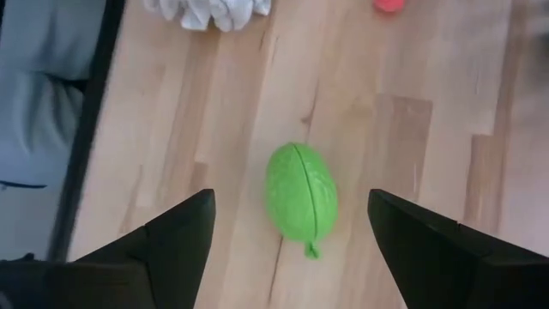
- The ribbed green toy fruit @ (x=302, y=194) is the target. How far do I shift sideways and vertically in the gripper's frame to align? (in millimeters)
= right 13, then down 36
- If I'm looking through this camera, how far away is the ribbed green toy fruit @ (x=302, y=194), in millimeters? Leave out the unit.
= 190
